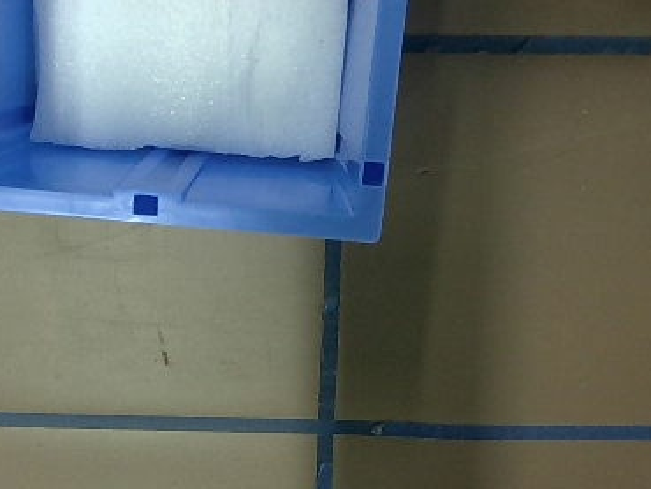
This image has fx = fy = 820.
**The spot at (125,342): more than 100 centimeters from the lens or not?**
no

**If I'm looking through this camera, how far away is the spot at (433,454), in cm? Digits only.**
53.0

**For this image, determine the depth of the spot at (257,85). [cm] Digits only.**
43.8

